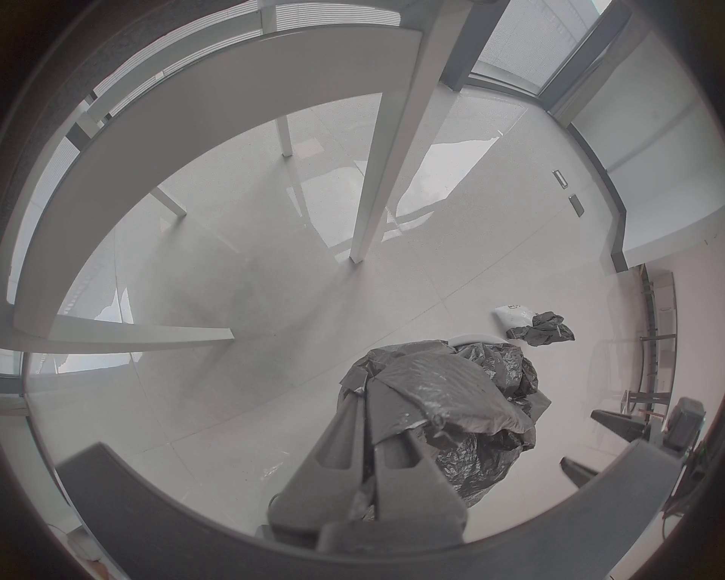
**What is the direct line distance between the surface at (340,139) and the surface at (241,443) in centimeters?**
~83.8 cm

**Please tell me the depth of the surface at (345,235) as seen from the camera. (in centimeters)**
~43.9 cm

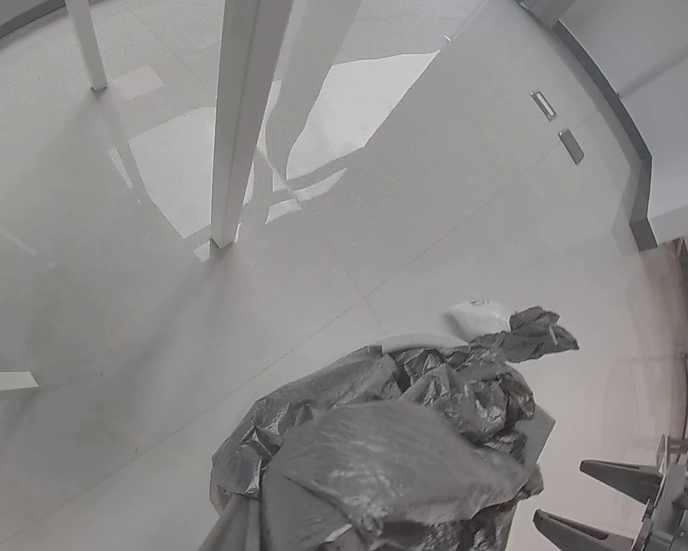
**What is the direct line distance between the surface at (342,51) and the surface at (83,203) in centimeters?**
~60.8 cm

**Please tell me the depth of the surface at (83,203) as seen from the camera. (in centimeters)**
~32.9 cm

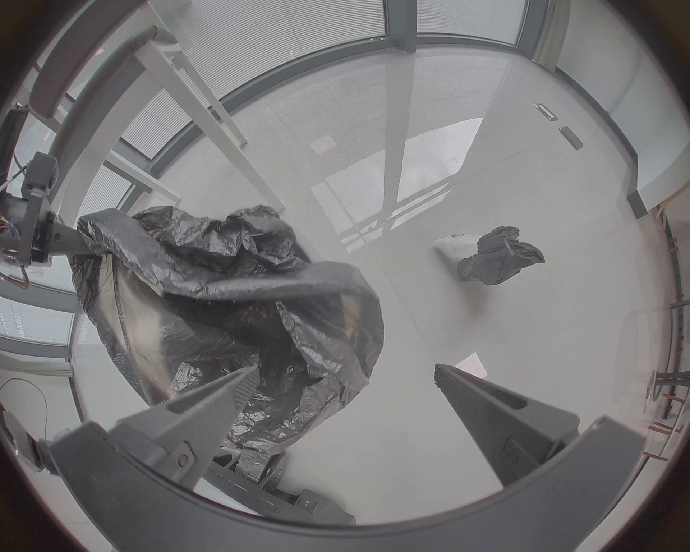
**What is the direct line distance between the surface at (265,114) and the surface at (362,398) in centimeters?**
~96.9 cm

**Please tell me the depth of the surface at (372,170) as seen from the camera. (in centimeters)**
~42.2 cm

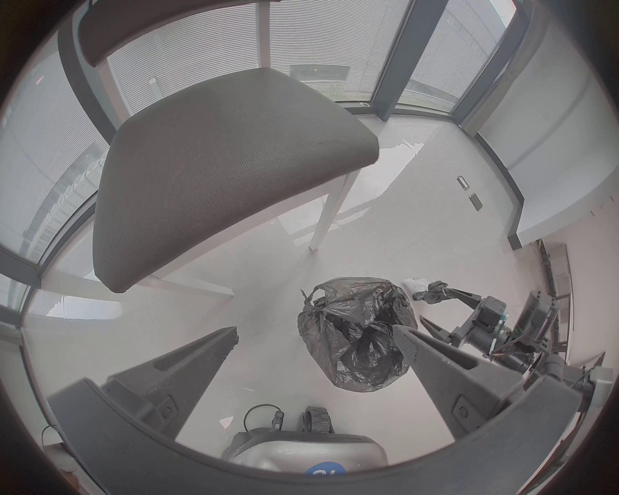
**What is the direct line distance between the surface at (286,244) and the surface at (359,126) in centimeters?**
~45.6 cm

**Please tell me the depth of the surface at (380,351) as seen from the camera. (in centimeters)**
~35.9 cm

